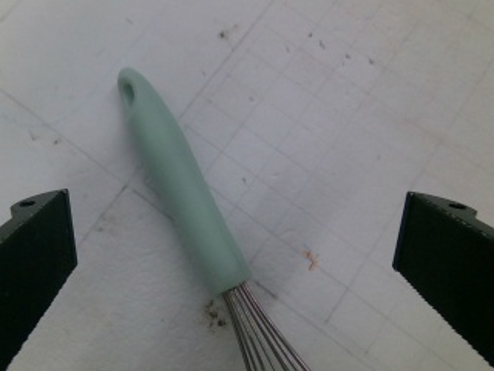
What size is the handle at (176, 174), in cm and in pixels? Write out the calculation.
True span ≈ 12.9 cm
Opposite edges: (125, 70), (231, 287)
Span in pixels = √((231 - 125)² + (287 - 70)²) = 242 px
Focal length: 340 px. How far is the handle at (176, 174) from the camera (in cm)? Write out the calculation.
Depth = focal length × true span / span in pixels = 340 × 12.9 / 242 = 18.1 cm
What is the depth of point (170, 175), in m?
0.170
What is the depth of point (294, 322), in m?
0.168
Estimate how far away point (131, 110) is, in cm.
18.1
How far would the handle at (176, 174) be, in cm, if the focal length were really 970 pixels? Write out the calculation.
Depth = focal length × true span / span in pixels = 970 × 12.9 / 242 = 51.7 cm
